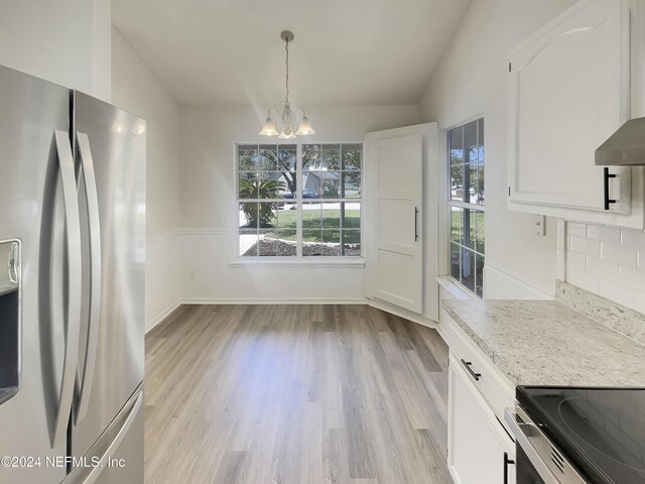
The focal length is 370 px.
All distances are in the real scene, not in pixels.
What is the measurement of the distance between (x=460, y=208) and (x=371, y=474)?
101 inches

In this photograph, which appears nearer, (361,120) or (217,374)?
(217,374)

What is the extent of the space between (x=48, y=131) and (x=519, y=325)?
165 cm

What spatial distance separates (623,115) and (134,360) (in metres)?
1.77

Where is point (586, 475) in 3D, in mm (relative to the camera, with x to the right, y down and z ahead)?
(524, 464, 742)

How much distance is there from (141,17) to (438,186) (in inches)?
126

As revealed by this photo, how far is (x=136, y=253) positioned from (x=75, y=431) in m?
0.60

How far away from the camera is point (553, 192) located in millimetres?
1379

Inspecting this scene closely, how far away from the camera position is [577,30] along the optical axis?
1224 millimetres

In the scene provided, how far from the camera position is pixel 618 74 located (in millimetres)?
1053

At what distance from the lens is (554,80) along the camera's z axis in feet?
4.42

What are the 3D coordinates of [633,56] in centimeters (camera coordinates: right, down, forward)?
(86, -51, 103)

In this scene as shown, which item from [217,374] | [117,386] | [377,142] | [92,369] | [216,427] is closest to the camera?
[92,369]

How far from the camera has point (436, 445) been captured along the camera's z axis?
208 centimetres

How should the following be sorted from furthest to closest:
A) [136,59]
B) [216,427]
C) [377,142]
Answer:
[377,142], [136,59], [216,427]

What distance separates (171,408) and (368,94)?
3.90m

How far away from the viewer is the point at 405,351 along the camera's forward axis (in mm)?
3428

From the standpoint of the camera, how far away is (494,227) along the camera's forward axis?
2.66 meters

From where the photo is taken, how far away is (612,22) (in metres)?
1.07

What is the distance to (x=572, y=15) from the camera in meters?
1.25

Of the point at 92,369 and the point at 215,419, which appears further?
the point at 215,419

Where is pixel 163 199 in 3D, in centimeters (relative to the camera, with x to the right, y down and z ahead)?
(-187, -50, 439)

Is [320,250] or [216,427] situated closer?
[216,427]
